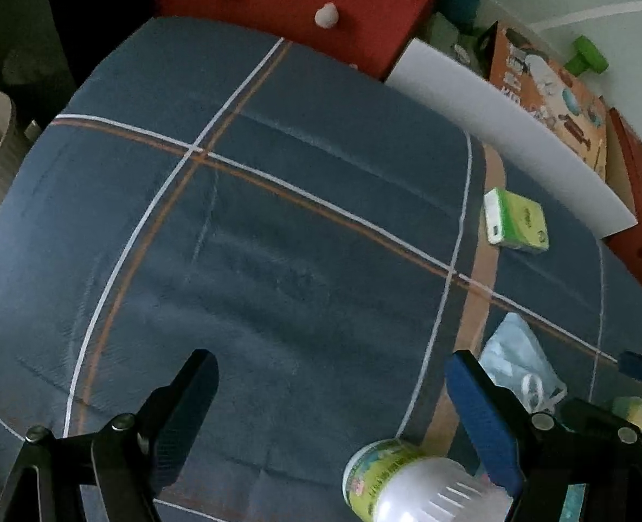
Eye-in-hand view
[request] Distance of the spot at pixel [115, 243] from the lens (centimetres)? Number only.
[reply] 17
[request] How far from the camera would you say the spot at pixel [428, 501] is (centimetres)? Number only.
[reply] 11
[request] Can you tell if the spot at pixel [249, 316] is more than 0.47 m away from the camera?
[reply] No.
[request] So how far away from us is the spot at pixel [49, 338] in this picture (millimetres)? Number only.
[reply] 146
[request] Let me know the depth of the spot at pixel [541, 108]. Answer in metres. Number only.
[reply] 0.33
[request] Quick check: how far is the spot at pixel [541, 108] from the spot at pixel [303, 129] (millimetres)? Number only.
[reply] 328
